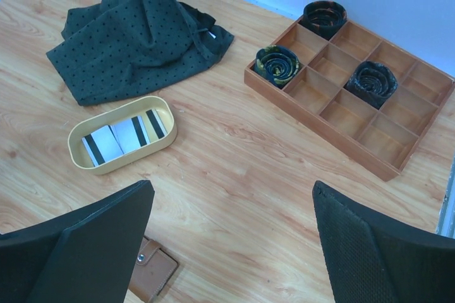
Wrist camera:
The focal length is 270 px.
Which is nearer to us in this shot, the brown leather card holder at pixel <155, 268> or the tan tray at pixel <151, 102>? That would be the brown leather card holder.
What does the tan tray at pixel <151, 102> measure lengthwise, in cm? around 19.8 centimetres
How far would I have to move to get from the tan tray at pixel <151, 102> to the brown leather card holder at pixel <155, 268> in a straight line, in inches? Best guess: 12.2 inches.
